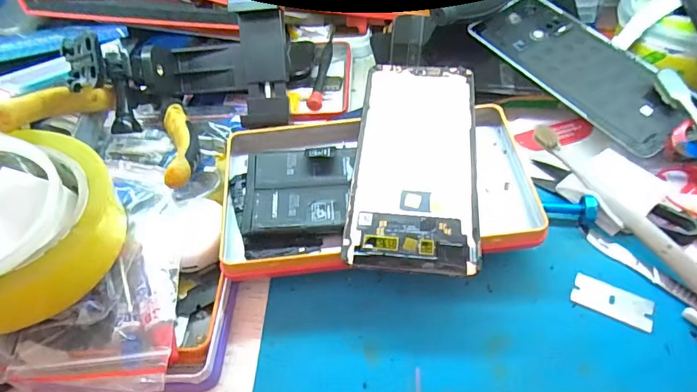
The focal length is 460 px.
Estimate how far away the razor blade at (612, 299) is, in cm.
24.5
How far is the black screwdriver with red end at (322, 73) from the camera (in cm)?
37.2
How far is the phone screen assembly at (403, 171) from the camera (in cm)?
27.6
